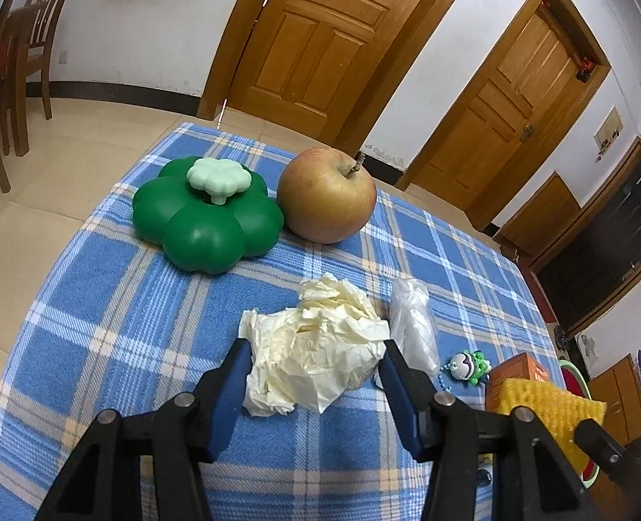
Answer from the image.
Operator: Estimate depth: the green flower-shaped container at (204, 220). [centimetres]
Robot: 14.0 cm.
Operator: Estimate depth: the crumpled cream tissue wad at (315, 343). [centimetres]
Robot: 10.3 cm.
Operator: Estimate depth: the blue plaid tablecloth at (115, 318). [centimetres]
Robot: 10.8 cm.
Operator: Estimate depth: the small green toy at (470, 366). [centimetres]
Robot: 17.1 cm.
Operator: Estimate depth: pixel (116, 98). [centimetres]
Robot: 117.5 cm.
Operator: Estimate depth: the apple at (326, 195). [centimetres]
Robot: 17.1 cm.
